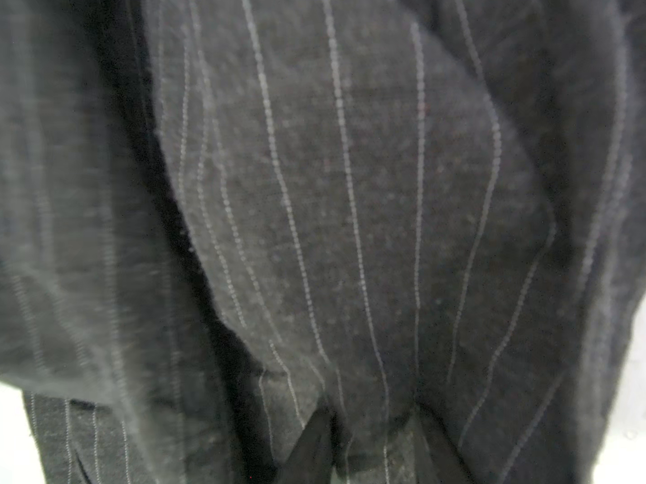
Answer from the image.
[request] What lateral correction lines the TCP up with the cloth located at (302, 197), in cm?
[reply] 1.4 cm left
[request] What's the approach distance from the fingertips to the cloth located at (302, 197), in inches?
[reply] 0.2 in
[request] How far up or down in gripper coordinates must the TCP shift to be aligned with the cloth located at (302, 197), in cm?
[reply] 6.6 cm up
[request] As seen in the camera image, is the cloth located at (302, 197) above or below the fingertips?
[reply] above
